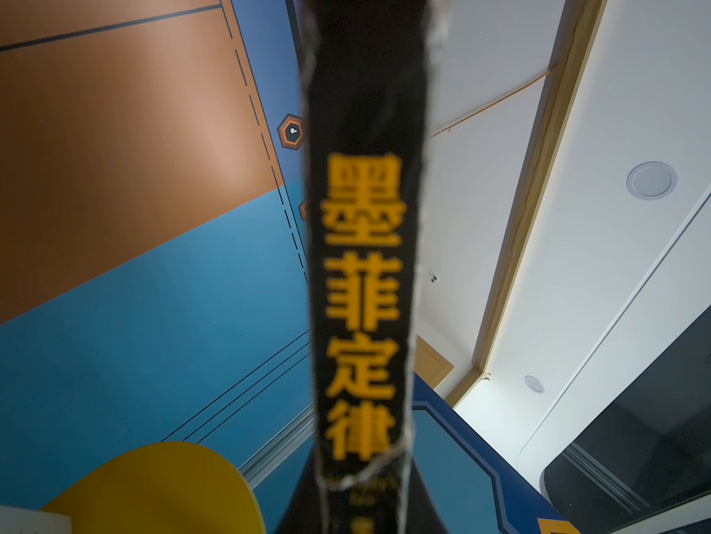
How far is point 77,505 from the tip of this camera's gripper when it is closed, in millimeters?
276

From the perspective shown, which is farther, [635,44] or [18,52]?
[635,44]

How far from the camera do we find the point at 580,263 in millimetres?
1428

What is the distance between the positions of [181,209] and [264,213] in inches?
4.44

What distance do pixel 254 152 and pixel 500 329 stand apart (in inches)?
83.52

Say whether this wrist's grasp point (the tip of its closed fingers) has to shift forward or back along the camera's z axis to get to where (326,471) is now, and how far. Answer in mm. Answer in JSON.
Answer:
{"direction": "back", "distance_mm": 39}

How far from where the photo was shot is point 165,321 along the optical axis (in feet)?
1.441

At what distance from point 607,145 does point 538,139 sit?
25.4 centimetres

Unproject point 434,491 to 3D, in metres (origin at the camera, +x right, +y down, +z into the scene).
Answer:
(0.178, 0.471, 0.678)

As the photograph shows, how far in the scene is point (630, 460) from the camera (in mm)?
2386

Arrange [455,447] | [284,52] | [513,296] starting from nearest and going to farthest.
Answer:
1. [284,52]
2. [455,447]
3. [513,296]

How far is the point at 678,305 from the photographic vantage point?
1.205 m

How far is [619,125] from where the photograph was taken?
1.072m

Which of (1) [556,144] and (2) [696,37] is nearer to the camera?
(2) [696,37]

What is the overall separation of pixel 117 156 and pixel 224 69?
146 mm

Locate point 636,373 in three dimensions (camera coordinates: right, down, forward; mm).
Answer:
(1412, 498, 1485)

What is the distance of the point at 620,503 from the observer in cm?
227.3

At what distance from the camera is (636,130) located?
104.2cm

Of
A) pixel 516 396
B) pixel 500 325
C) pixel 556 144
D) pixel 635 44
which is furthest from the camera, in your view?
pixel 516 396

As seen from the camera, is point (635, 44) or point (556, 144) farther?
point (556, 144)

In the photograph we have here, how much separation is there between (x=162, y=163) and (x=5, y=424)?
355 millimetres

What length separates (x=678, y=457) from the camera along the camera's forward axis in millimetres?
2364

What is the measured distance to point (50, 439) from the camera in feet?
1.359

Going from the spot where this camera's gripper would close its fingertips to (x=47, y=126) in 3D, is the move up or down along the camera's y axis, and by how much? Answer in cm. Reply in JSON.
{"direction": "up", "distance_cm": 17.0}

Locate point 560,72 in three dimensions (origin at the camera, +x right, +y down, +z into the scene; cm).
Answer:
(79.1, -70.3, 112.9)

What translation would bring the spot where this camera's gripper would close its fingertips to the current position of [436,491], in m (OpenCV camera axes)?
(0.181, 0.422, 0.581)

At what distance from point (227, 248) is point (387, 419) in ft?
1.450
